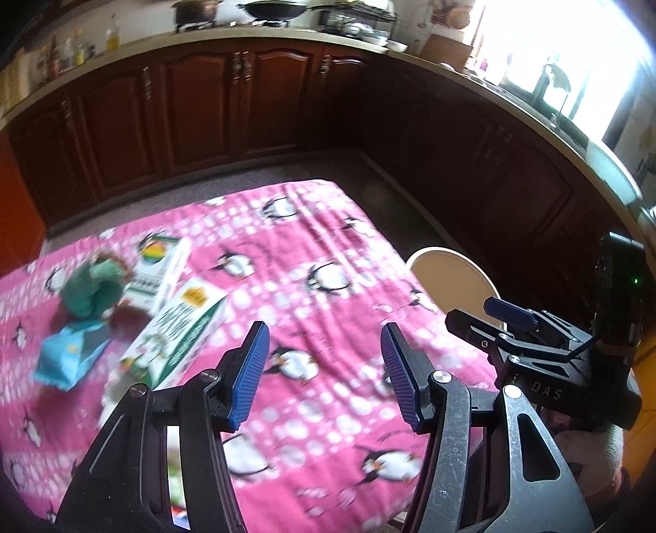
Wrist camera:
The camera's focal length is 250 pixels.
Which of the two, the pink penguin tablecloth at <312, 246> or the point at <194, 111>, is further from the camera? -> The point at <194, 111>.
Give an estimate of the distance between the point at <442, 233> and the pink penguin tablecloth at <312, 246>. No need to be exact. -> About 112 centimeters.
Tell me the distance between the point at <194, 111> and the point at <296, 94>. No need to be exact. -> About 52 centimeters.
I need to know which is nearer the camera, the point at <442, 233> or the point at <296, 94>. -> The point at <296, 94>.
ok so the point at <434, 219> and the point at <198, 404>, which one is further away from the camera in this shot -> The point at <434, 219>.
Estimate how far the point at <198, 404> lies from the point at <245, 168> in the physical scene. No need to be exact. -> About 142 centimeters.
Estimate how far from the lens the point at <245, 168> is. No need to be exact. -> About 129 centimeters.
